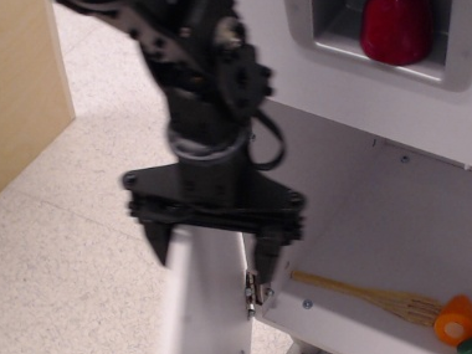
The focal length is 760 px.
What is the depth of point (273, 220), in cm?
42.1
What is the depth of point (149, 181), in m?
0.42
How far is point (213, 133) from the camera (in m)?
0.36
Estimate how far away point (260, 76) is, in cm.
36.7
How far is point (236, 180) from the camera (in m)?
0.41
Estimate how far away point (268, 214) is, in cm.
42.1
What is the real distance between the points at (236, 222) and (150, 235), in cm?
5.1
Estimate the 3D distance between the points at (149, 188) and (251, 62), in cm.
10.6
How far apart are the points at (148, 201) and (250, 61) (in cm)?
11.8
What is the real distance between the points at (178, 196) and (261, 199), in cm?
4.6
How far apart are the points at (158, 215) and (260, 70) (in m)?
0.11
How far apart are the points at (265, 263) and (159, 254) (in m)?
0.06
